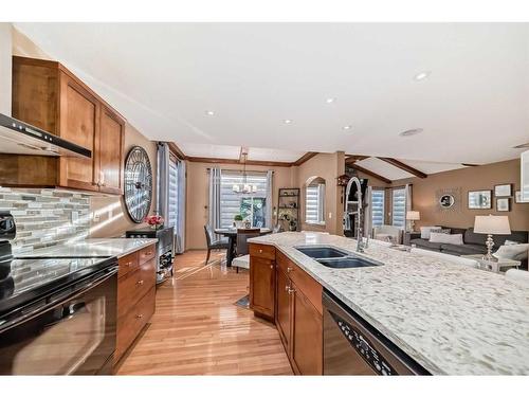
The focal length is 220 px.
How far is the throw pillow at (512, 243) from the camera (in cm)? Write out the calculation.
Opposite edges: (504, 242), (518, 242)
True span: about 28.2 cm
Span in pixels = 518 - 504 = 14 px
Distance from the camera = focal length * true span / span in pixels = 220 * 28.2 / 14 = 443.1 cm
